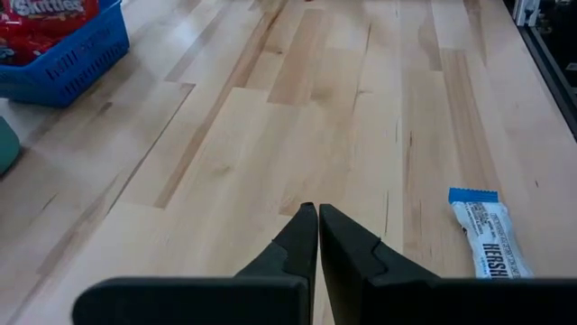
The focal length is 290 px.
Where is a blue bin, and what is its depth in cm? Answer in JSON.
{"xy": [47, 82], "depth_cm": 28.2}
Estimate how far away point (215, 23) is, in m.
0.413
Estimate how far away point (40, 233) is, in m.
0.217
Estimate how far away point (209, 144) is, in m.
0.265
